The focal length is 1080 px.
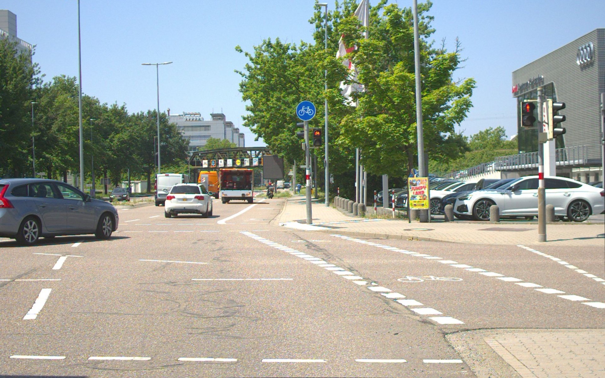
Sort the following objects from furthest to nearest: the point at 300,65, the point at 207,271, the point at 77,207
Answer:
the point at 300,65 → the point at 77,207 → the point at 207,271

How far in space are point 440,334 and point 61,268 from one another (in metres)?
8.57

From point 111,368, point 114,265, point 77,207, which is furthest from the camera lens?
point 77,207

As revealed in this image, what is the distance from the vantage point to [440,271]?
16081 mm

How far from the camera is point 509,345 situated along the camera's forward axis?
9.46 metres

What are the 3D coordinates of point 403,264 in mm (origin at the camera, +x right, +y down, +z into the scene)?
(1647, 1259, 17291)

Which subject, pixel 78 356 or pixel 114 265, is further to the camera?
pixel 114 265

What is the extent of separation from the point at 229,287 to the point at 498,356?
573cm

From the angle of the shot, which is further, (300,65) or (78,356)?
(300,65)

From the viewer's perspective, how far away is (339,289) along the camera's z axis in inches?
540

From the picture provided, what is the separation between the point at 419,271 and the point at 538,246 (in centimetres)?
688

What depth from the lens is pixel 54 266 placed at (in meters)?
17.3

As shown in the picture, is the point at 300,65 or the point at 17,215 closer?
the point at 17,215

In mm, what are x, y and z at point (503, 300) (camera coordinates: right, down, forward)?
(2371, 1338, 12594)

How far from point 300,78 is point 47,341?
5657 cm

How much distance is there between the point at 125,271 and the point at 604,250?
934cm

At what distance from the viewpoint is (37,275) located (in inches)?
622

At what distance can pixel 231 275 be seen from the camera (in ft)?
51.7

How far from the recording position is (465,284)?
14247 mm

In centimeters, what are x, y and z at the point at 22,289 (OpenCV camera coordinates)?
(-356, 133, 1384)

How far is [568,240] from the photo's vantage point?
23.5 metres

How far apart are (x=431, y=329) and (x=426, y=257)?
8.50 m

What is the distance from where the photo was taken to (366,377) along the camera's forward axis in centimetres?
798
